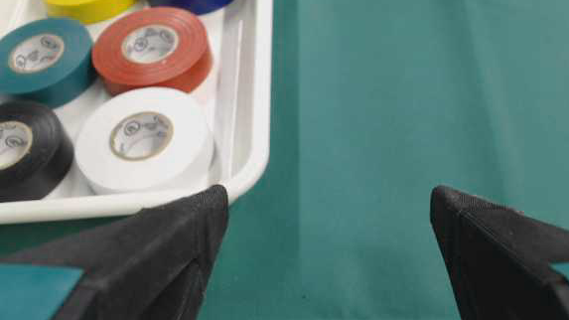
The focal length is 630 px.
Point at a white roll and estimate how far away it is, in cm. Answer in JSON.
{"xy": [146, 141], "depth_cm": 37.9}
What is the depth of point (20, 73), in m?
0.403
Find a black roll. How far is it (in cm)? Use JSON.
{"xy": [43, 163], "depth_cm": 35.7}
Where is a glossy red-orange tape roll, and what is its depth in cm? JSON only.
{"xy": [157, 47], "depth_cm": 41.6}
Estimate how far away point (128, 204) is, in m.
0.312
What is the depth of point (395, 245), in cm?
32.9
